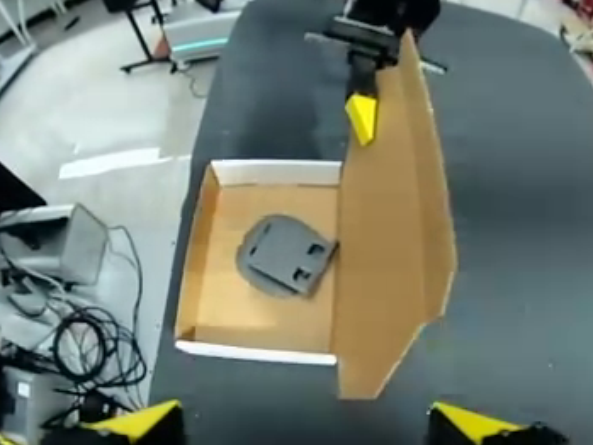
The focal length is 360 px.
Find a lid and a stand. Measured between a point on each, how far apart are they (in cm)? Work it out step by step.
Lid: at (388, 236), depth: about 21.4 cm
Stand: at (286, 253), depth: about 35.1 cm
Difference in the image plane: about 6.9 cm
Depth difference = 35.1 - 21.4 = 13.7 cm
Straight-line distance = sqrt(difference in the image plane^2 + depth difference^2) = sqrt(6.9^2 + 13.7^2) = 15.3 cm
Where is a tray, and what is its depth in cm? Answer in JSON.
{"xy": [218, 270], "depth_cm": 36.9}
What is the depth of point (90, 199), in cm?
134.0
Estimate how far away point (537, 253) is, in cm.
35.4
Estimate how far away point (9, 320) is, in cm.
83.3
